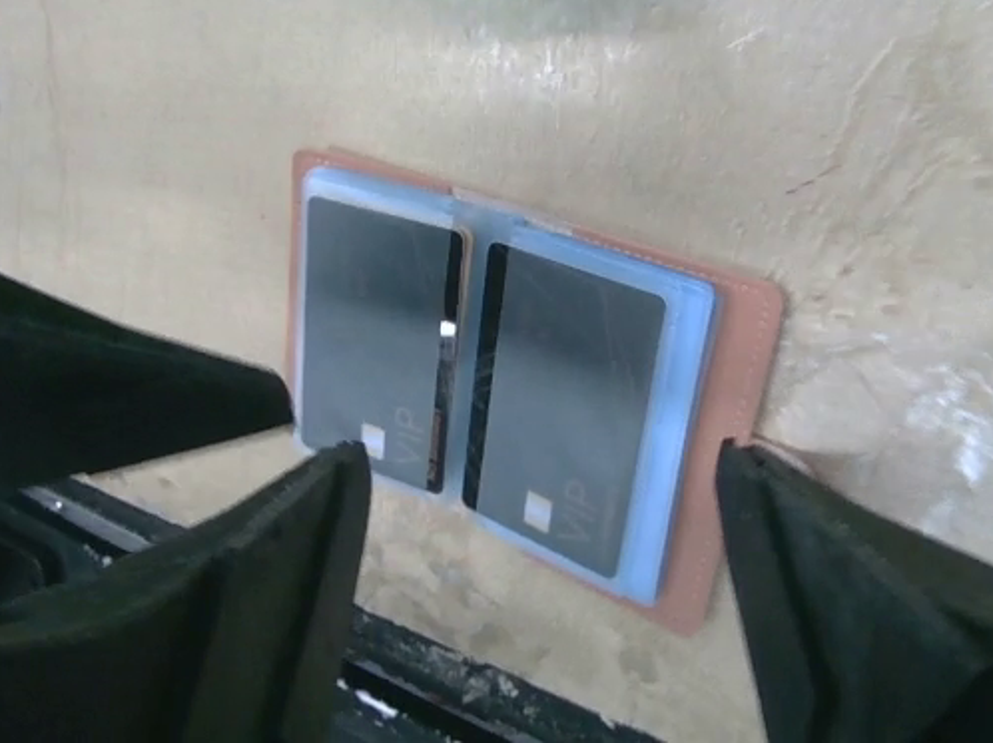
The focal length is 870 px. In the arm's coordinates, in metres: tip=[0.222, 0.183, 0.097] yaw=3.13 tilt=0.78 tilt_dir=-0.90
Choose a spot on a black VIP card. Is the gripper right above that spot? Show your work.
Black VIP card: at (383, 259)
Going straight down, the gripper lands at: (718, 320)
Offset right in the image ≈ -0.101 m
Offset up in the image ≈ 0.005 m
Image right, in the arm's axes = (cos(yaw), sin(yaw)) = (cos(3.13), sin(3.13)) = (-1.000, 0.012)
Image up, in the arm's axes = (-sin(yaw), cos(yaw)) = (-0.012, -1.000)
Move = offset right · image right + offset up · image up = -0.101 · (-1.000, 0.012) + 0.005 · (-0.012, -1.000) = (0.101, -0.006) m
New position = tip + move = (0.222, 0.183) + (0.101, -0.006) = (0.323, 0.177) m
Distance to move = √(0.101² + (-0.006)²) = 0.101 m
Lined up (within 0.02 m)? 0.101 ≥ 0.02, so no
